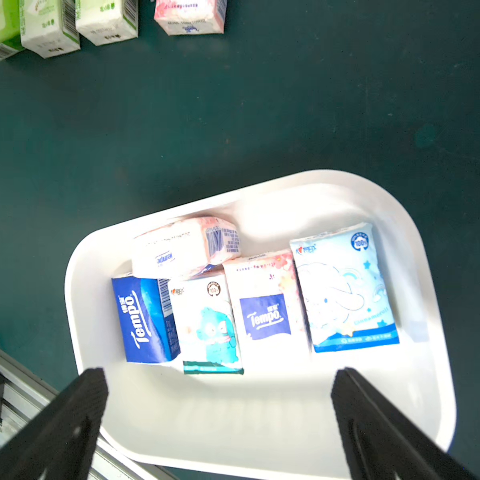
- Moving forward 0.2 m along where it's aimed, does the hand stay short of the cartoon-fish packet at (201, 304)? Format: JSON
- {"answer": false}
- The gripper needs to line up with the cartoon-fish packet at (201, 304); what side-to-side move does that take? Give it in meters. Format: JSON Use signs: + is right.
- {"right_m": -0.011}
